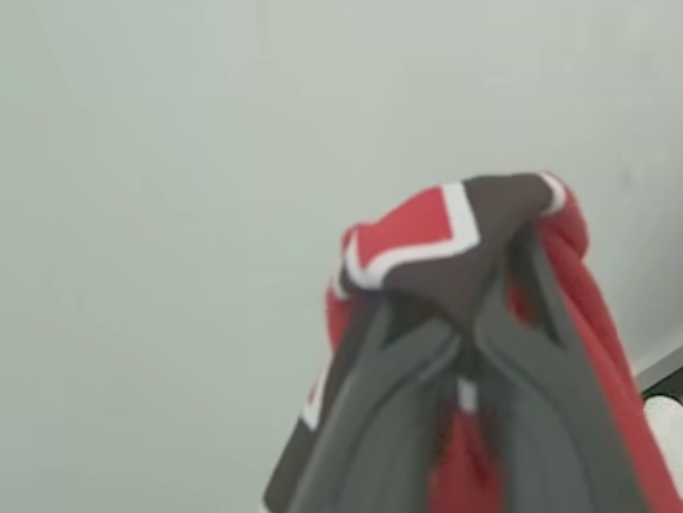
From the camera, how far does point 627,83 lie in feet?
1.847

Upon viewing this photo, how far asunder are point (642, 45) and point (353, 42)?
232 millimetres

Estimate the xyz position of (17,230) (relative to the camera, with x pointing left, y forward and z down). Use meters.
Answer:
(0.167, 0.443, -0.014)

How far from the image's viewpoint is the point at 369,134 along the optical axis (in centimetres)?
49.9

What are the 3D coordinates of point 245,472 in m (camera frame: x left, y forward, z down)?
(0.060, 0.556, 0.143)

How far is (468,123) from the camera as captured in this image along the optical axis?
52.4 cm

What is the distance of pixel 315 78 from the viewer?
47.2cm

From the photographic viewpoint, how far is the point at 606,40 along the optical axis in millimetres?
542

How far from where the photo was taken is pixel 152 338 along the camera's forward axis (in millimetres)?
496

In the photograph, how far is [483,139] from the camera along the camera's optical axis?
53.3 cm

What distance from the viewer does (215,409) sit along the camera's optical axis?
1.742ft

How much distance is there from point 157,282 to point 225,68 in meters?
0.130

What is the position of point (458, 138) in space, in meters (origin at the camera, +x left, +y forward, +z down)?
(-0.081, 0.526, -0.080)

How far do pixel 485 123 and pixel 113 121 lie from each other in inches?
9.30

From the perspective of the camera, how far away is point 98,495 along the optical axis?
52.1cm
